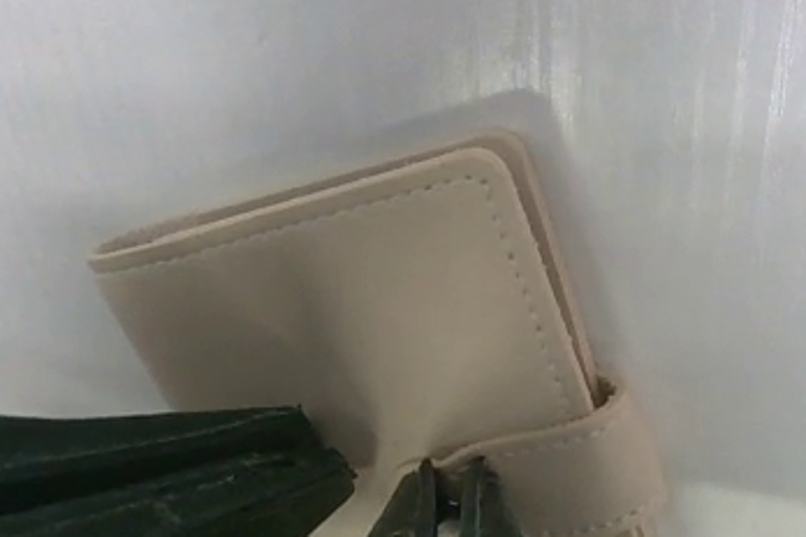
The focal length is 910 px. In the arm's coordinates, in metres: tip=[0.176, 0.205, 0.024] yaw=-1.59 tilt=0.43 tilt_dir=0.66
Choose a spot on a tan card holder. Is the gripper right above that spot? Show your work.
Tan card holder: at (390, 297)
Going straight down, the gripper lands at: (479, 450)
Error right in the picture ≈ -0.009 m
Error up in the picture ≈ 0.034 m
Picture right, in the arm's axes = (cos(yaw), sin(yaw)) = (cos(-1.59), sin(-1.59)) = (-0.019, -1.000)
Picture up, in the arm's axes = (-sin(yaw), cos(yaw)) = (1.000, -0.019)
Move = error right · picture right + error up · picture up = -0.009 · (-0.019, -1.000) + 0.034 · (1.000, -0.019) = (0.034, 0.008) m
Target = tip + move = (0.176, 0.205) + (0.034, 0.008) = (0.210, 0.213) m
Length of the move = √(0.034² + 0.008²) = 0.035 m
Lined up (within 0.02 m)? 0.035 ≥ 0.02, so no
